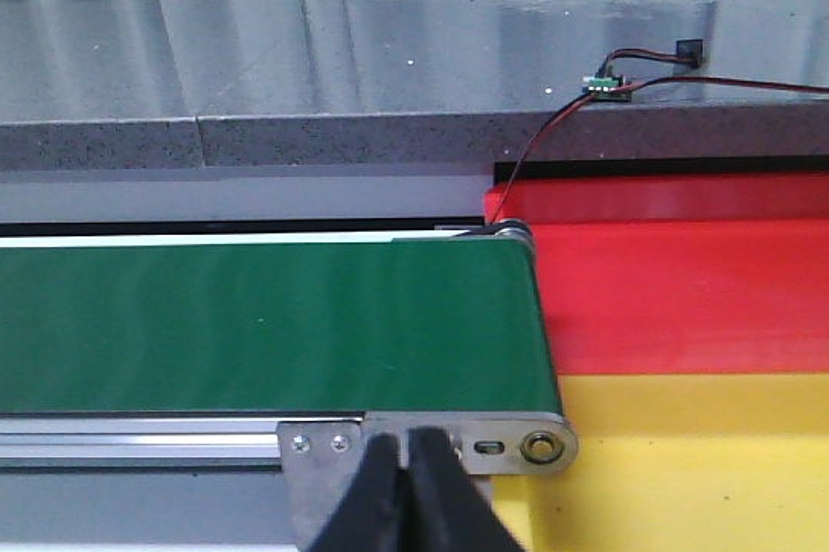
What distance along the pointing axis separates the jaws from the red tray at (710,281)?
36.9 centimeters
How far sideways must you move the gripper to be aligned with the red tray at (710,281)?
right by 19.8 centimeters
